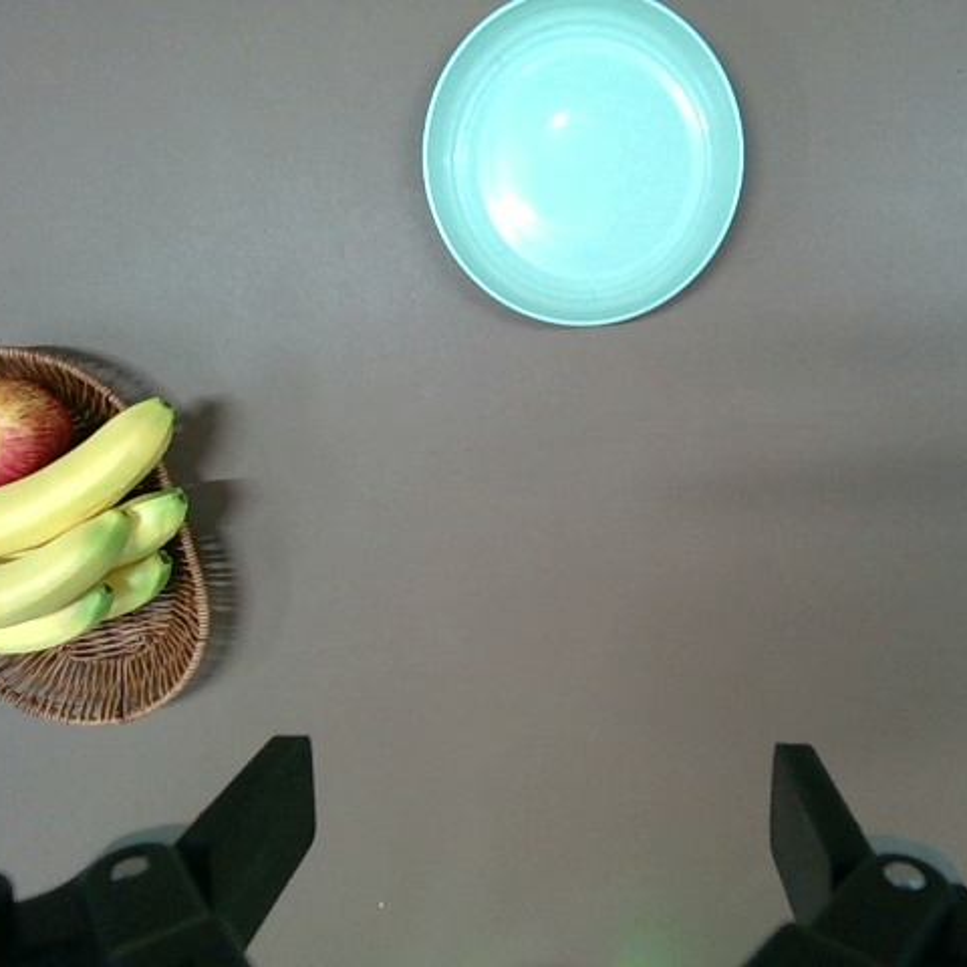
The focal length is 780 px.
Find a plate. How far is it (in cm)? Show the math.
Position in the image: (583, 125)
Edges: (424, 163), (742, 163)
Span in pixels = 742 − 424 = 318 px
Real span ≈ 19.9 cm
Depth = focal length × real span ÷ span in pixels = 780 × 19.9 ÷ 318 = 48.8 cm
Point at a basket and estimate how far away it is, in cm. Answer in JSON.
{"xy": [127, 665], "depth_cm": 58.9}
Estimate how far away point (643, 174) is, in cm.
50.0
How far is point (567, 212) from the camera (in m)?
0.51
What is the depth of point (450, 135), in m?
0.49
